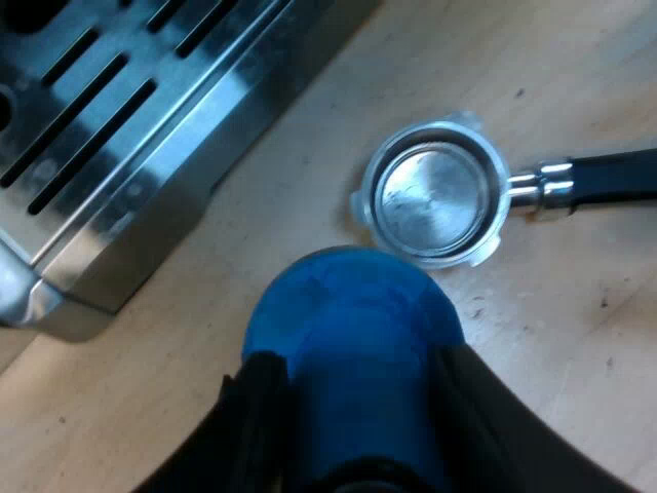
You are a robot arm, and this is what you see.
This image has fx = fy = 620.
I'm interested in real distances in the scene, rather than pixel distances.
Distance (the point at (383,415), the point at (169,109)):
183 millimetres
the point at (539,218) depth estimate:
280 millimetres
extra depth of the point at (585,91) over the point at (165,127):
60 millimetres
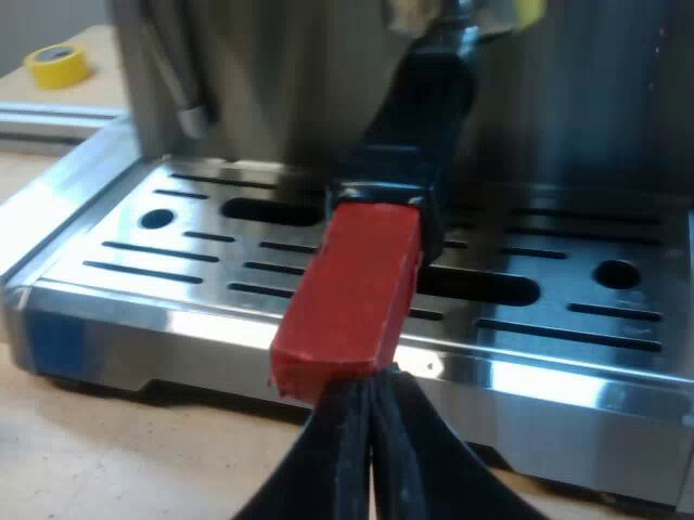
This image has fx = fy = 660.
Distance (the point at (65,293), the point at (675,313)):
258 millimetres
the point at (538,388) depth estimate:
236 millimetres
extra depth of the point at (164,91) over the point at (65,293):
61 millimetres
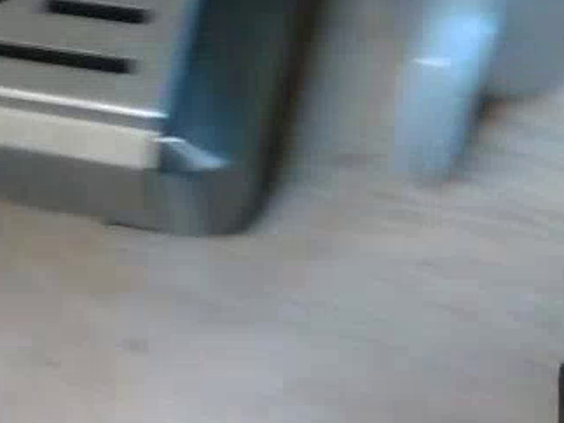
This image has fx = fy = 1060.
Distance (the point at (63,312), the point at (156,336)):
34 millimetres
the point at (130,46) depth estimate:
316 millimetres
